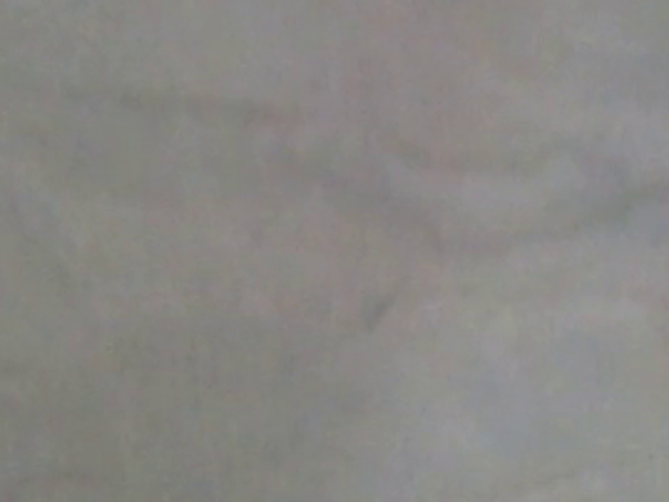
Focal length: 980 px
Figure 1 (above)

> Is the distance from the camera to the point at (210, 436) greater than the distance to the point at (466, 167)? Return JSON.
{"estimate": false}
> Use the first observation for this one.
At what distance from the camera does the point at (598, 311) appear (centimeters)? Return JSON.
{"estimate_cm": 22.3}
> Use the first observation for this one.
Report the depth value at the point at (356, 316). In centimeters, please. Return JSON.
{"estimate_cm": 22.2}
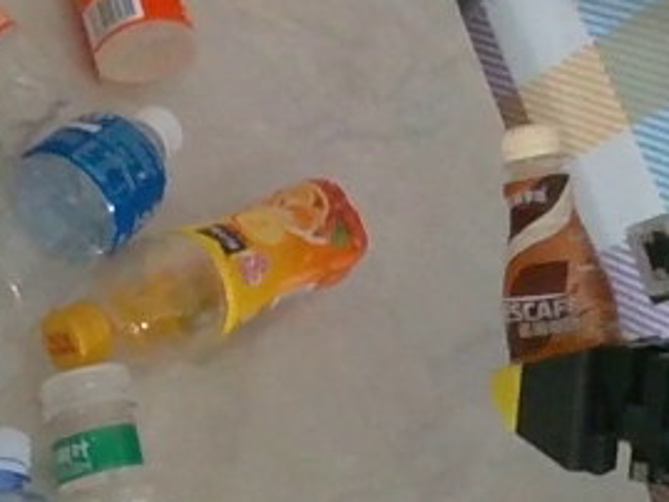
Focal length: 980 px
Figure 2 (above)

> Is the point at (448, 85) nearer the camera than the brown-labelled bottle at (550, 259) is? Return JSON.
{"estimate": false}
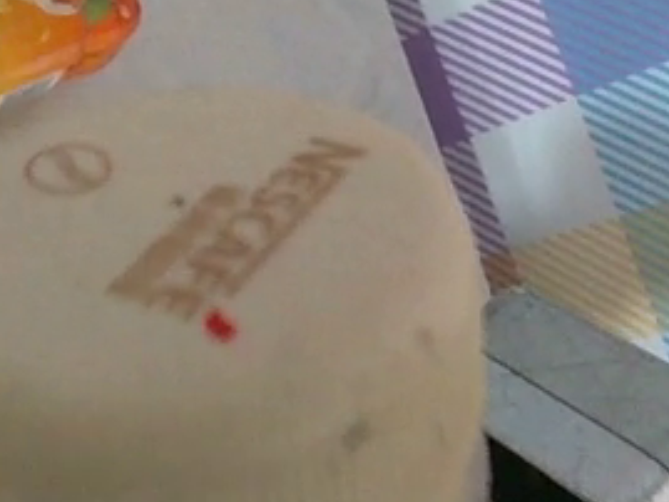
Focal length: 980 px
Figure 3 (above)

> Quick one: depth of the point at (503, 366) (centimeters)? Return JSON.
{"estimate_cm": 12.7}
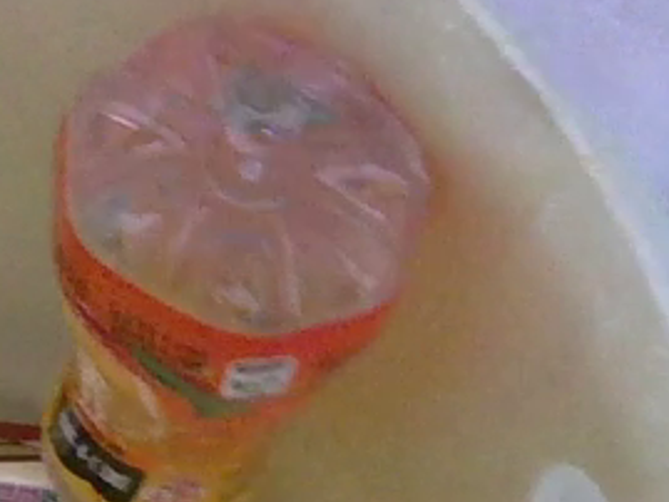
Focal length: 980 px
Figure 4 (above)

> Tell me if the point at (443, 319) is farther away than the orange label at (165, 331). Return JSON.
{"estimate": true}
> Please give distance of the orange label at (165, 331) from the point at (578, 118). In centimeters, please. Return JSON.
{"estimate_cm": 7.0}
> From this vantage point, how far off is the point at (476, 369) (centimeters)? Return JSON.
{"estimate_cm": 17.3}
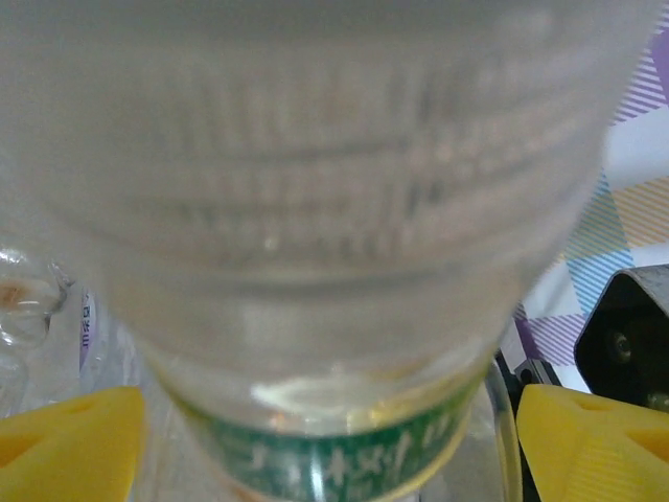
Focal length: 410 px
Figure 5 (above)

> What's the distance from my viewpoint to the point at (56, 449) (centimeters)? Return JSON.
{"estimate_cm": 6.5}
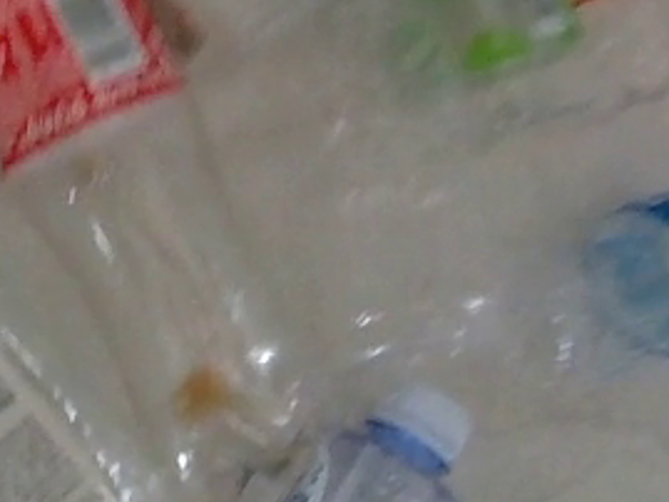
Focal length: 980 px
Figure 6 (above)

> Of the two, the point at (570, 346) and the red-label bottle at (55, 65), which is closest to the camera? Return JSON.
{"estimate": "red-label bottle at (55, 65)"}
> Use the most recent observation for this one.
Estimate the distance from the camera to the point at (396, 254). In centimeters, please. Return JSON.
{"estimate_cm": 37.7}
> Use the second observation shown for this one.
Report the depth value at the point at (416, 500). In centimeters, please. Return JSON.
{"estimate_cm": 59.8}
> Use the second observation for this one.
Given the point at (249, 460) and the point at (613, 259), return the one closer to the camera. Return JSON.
{"estimate": "point at (249, 460)"}
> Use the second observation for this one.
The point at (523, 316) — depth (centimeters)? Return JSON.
{"estimate_cm": 50.5}
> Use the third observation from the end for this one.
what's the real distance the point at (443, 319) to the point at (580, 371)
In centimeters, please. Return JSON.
{"estimate_cm": 3.3}
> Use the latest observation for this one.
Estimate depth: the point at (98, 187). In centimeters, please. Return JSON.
{"estimate_cm": 32.7}
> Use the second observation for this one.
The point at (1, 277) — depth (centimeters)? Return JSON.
{"estimate_cm": 41.9}
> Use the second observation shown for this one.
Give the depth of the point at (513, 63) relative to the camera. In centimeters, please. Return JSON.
{"estimate_cm": 93.3}
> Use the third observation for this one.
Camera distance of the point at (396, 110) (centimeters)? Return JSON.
{"estimate_cm": 63.4}
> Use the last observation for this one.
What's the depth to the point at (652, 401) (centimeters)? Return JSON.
{"estimate_cm": 42.6}
